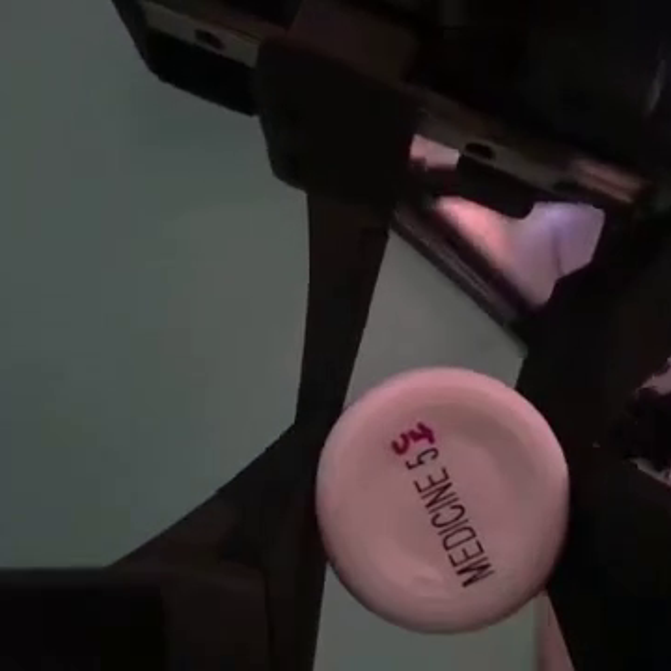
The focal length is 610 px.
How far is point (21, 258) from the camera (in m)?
0.255
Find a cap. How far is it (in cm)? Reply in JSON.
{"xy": [444, 500], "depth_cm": 7.9}
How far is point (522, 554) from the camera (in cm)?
7.8
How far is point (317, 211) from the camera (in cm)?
10.9
